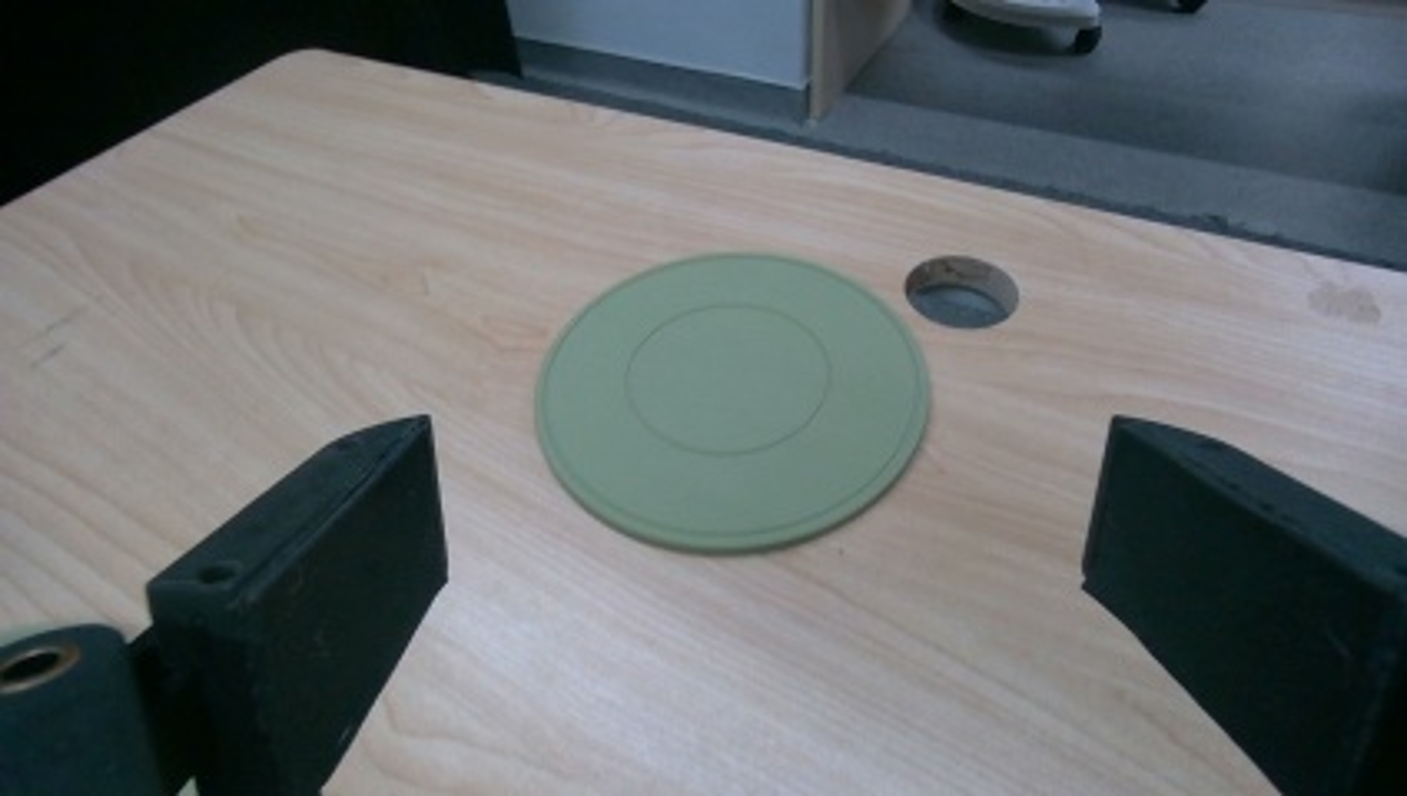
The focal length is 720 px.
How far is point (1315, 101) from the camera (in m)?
1.430
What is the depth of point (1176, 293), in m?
0.315
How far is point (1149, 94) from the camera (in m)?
1.490
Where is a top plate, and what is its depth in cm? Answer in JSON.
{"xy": [735, 379], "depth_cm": 29.9}
